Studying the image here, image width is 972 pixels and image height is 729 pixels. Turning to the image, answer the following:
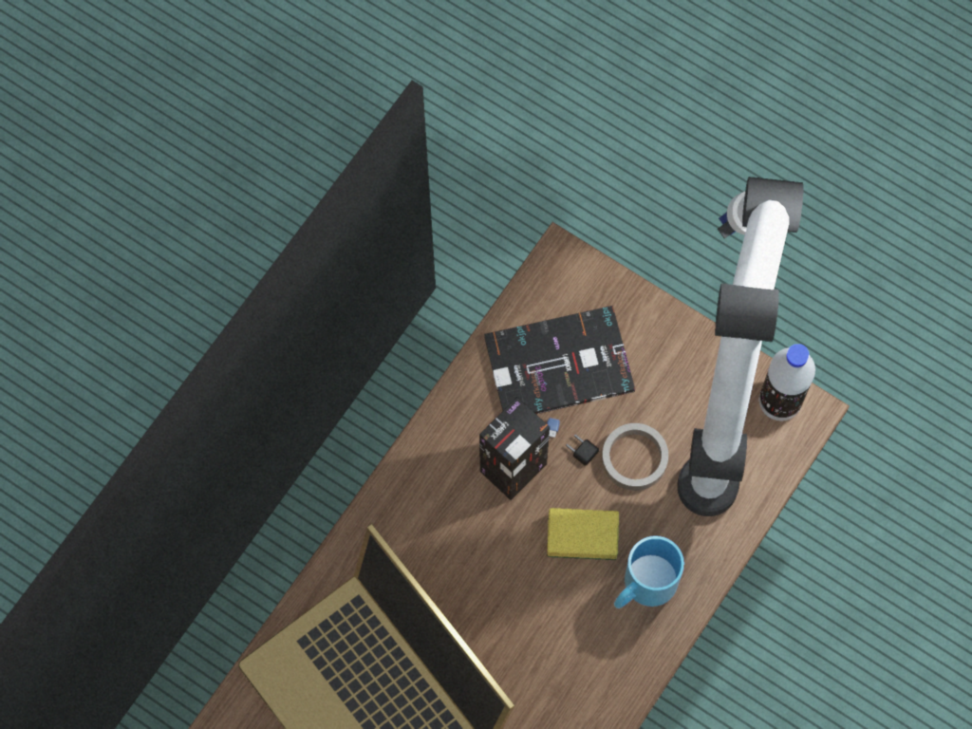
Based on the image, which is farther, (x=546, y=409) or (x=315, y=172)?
(x=315, y=172)

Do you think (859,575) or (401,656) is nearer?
(401,656)

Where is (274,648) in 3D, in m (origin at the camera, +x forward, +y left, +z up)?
(3.284, 0.300, -0.403)

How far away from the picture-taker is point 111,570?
3.379 m

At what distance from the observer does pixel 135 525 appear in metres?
3.358

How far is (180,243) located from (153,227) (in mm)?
61

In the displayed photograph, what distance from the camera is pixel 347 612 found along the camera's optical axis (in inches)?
129.92

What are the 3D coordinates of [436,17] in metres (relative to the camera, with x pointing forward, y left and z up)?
(4.358, 0.094, 0.653)

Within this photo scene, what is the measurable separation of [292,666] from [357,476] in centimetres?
82.7

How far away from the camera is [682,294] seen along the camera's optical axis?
13.703 ft

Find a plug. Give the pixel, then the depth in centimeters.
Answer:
(584, 451), 337.3 centimeters

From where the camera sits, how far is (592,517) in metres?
3.325

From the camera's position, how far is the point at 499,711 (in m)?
3.106

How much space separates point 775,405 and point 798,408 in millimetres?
46

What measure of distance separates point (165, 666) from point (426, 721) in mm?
849

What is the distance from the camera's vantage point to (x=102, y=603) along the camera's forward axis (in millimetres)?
3437

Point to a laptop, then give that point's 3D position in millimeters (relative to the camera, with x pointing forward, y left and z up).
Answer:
(375, 659), at (3279, 157, -418)

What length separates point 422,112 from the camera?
136.55 inches
